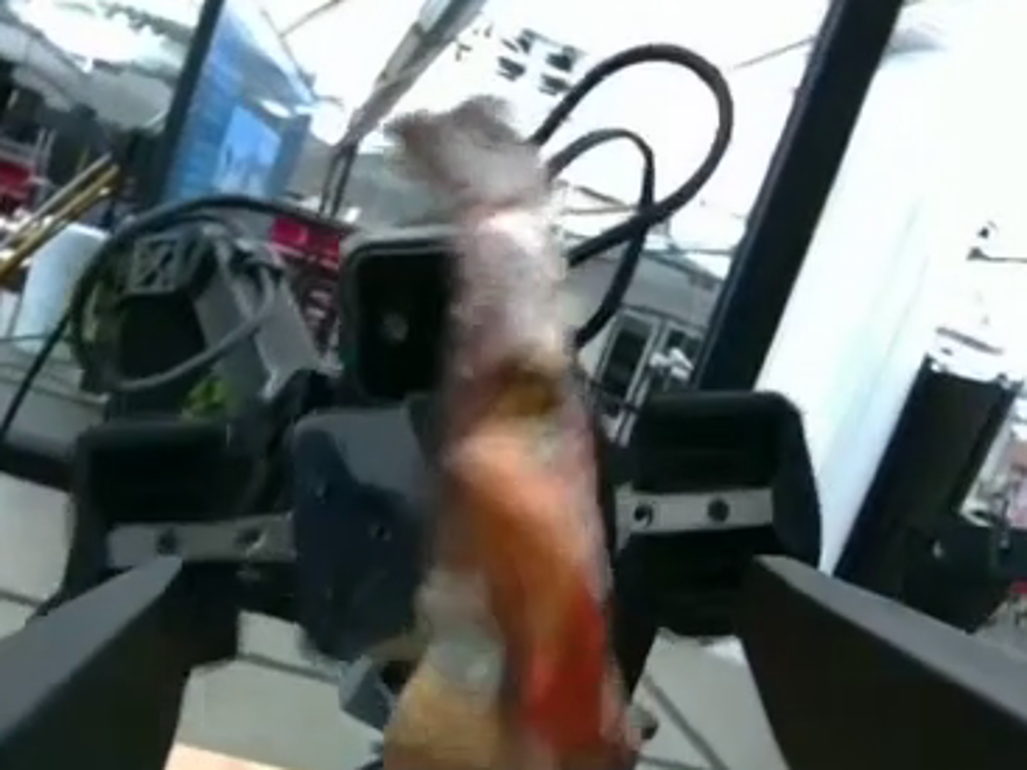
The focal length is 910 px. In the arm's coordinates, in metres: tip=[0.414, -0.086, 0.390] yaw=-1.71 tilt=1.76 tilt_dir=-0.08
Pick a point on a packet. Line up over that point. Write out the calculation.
Packet: pixel (502, 483)
Where the gripper would land: (475, 592)
Gap right in the picture ≈ -0.001 m
Gap up in the picture ≈ 0.005 m
Picture right, in the arm's axes = (cos(yaw), sin(yaw)) = (cos(-1.71), sin(-1.71)) = (-0.139, -0.990)
Picture up, in the arm's axes = (-sin(yaw), cos(yaw)) = (0.990, -0.139)
Move = gap right · picture right + gap up · picture up = -0.001 · (-0.139, -0.990) + 0.005 · (0.990, -0.139) = (0.005, 0.000) m
Target = tip + move = (0.414, -0.086) + (0.005, 0.000) = (0.419, -0.086) m
Distance to move = √(0.005² + 0.000²) = 0.005 m
Lined up already (within 0.02 m)? 0.005 < 0.02, so yes
